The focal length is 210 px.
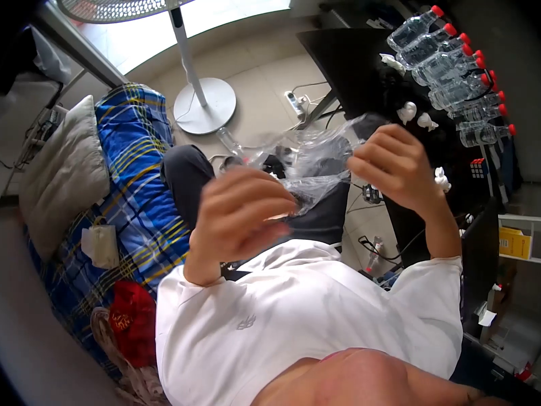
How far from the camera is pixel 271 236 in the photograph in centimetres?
19.8

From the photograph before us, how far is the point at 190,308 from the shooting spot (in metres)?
0.27

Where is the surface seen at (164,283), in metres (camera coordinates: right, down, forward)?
(-0.214, 0.156, 0.353)

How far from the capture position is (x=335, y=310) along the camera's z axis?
1.040ft

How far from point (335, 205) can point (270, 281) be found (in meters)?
0.29

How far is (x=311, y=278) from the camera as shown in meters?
0.45

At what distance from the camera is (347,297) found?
1.193 feet

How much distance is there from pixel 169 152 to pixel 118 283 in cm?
50.0

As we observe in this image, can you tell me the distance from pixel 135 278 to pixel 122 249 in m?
0.11

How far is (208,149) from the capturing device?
1.07m

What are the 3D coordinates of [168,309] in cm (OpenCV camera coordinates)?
(-18.4, 18.4, 30.1)

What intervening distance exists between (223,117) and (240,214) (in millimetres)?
1021

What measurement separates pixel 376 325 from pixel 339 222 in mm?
380

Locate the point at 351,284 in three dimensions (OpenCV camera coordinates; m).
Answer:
(0.178, 0.178, 0.409)

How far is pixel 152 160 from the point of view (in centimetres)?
57.1

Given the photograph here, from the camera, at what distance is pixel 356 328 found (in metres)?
0.25

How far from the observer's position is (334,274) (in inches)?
17.98
